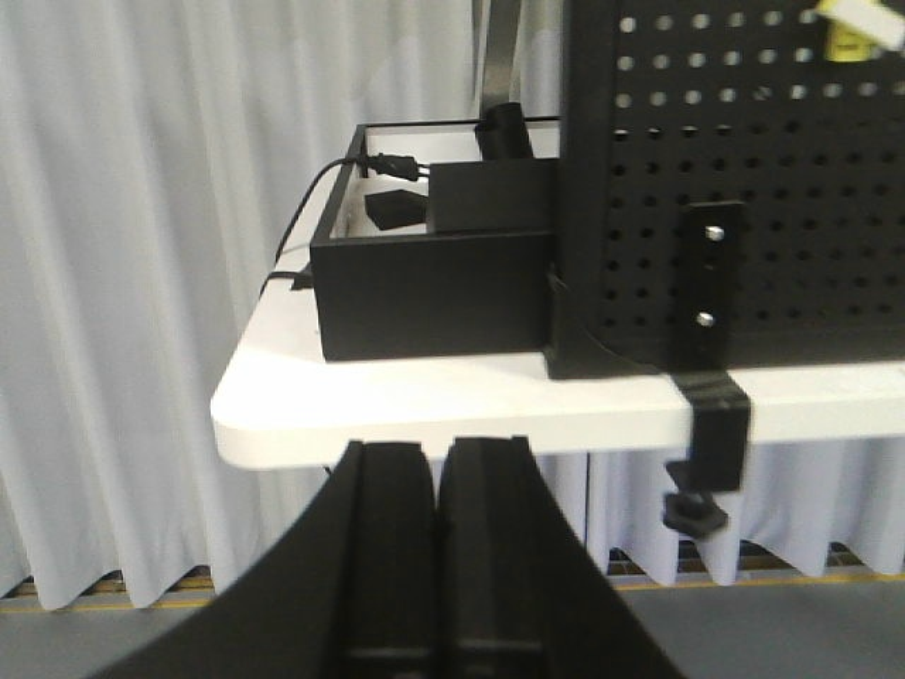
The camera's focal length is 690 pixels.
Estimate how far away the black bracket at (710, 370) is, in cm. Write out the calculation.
Real size ≈ 17.8 cm
Opposite edges: (704, 537), (716, 205)
Size in pixels = √((716 − 704)² + (537 − 205)²) = 332 px
Distance from the camera = focal length × real size ÷ size in pixels = 690 × 17.8 ÷ 332 = 37.0 cm
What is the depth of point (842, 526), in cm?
132.8
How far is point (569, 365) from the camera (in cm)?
36.8
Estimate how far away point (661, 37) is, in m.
0.305
